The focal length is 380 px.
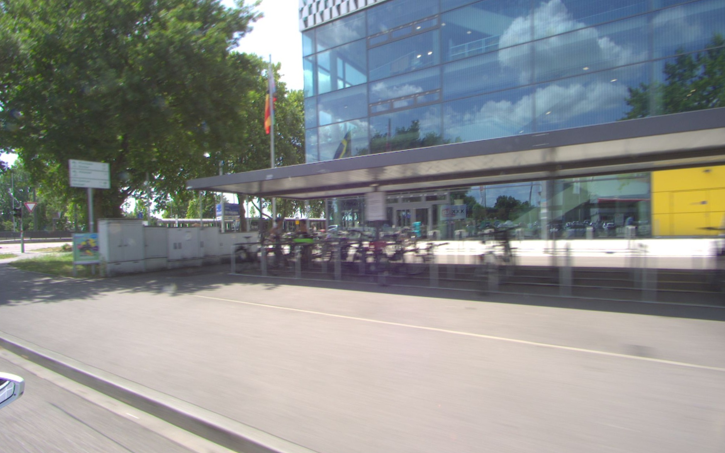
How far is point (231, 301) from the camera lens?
7037 millimetres

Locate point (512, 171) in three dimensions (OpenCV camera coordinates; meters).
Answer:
(3.31, -1.16, 8.39)

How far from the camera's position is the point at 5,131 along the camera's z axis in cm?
1242

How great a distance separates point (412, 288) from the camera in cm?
801

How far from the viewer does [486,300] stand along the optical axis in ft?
21.8

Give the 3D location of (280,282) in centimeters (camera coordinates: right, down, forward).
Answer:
(-198, 130, 906)

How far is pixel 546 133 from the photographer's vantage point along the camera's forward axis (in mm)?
5896

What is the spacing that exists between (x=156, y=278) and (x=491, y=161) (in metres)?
8.96

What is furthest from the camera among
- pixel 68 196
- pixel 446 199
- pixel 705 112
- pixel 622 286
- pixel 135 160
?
pixel 68 196

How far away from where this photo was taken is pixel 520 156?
22.5ft

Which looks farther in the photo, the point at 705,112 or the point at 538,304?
the point at 538,304

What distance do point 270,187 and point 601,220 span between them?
17747 millimetres

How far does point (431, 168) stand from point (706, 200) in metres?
17.2

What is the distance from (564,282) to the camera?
8122mm

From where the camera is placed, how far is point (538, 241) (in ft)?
66.2

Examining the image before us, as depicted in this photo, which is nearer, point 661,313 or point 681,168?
point 661,313

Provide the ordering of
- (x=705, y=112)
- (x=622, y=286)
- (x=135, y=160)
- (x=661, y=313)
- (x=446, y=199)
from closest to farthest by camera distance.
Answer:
(x=705, y=112), (x=661, y=313), (x=622, y=286), (x=135, y=160), (x=446, y=199)

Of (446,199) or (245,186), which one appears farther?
(446,199)

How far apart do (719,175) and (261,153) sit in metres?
35.4

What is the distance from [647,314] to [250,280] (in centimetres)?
806

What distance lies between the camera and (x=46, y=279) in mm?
10156

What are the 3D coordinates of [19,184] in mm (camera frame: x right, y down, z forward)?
(-15350, -1794, 16910)

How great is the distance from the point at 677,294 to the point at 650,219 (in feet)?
49.5
